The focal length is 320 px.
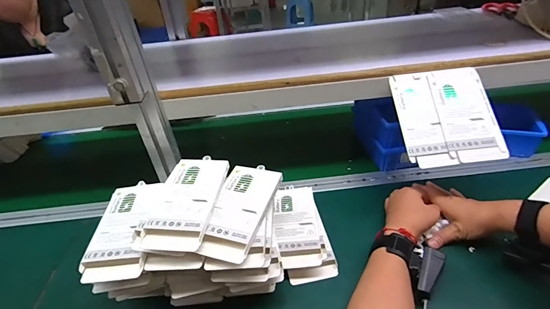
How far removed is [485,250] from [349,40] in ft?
1.700

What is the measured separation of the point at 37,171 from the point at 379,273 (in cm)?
85.9

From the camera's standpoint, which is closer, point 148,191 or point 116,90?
point 116,90

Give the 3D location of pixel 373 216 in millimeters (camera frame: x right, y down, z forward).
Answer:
(169, 106, 550)

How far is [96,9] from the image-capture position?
15.21 inches

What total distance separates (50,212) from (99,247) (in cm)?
31.9

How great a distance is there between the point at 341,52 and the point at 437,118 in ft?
1.085

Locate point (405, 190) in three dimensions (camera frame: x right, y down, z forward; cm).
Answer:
(21.4, 5.9, 52.5)

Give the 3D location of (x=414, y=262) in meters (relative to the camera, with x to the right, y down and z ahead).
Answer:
(0.199, 0.153, 0.457)

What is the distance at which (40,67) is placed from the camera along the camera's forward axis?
66.9cm

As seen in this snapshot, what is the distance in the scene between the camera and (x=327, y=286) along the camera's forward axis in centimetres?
48.4

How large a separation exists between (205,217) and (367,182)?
14.67 inches

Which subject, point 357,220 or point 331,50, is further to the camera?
point 331,50

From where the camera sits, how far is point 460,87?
540mm

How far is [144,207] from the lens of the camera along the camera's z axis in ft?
1.529

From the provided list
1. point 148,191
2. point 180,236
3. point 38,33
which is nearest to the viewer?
point 180,236

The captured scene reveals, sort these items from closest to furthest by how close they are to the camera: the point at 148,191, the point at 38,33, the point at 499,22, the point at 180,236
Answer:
the point at 180,236 → the point at 148,191 → the point at 499,22 → the point at 38,33

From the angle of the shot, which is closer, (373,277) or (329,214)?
(373,277)

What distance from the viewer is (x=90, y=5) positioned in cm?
38.3

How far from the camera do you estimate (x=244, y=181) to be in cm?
47.5

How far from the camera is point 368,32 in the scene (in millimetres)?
748

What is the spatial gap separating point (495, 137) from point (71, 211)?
77.2cm

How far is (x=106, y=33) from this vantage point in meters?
0.402
